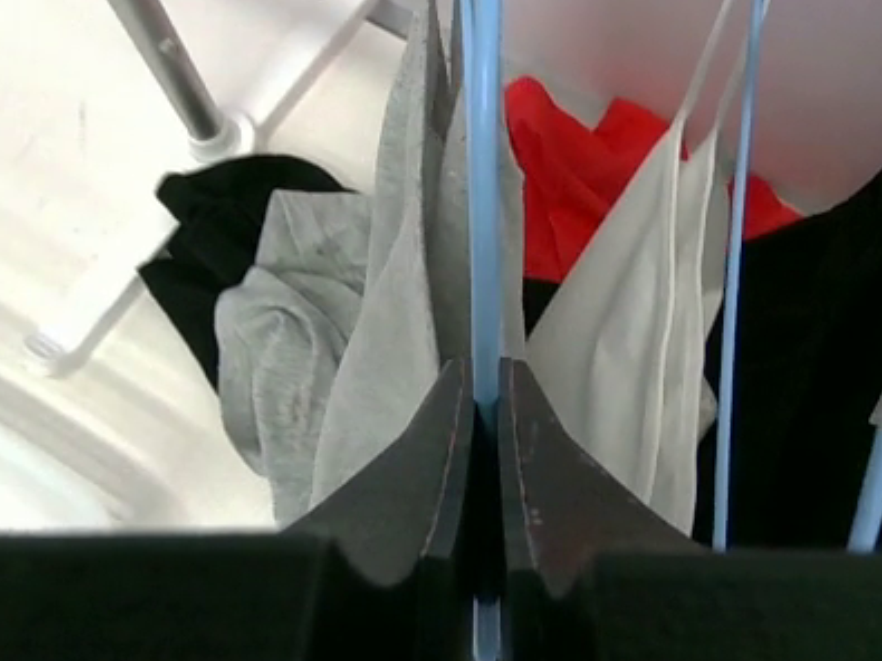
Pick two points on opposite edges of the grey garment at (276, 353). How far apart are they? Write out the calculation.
Physical size ≈ 16.9 cm
Edges: (248, 462), (317, 196)
Size in the image = √((317 - 248)² + (462 - 196)²) = 275 px
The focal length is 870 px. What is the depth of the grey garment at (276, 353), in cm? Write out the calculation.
Distance = focal length · physical size / size in the image = 870 · 16.9 / 275 = 53.5 cm
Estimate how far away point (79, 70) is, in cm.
64.9
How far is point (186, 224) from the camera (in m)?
0.559
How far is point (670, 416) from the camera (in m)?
0.320
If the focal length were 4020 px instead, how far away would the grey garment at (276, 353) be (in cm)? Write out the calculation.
Distance = focal length · physical size / size in the image = 4020 · 16.9 / 275 = 247.0 cm
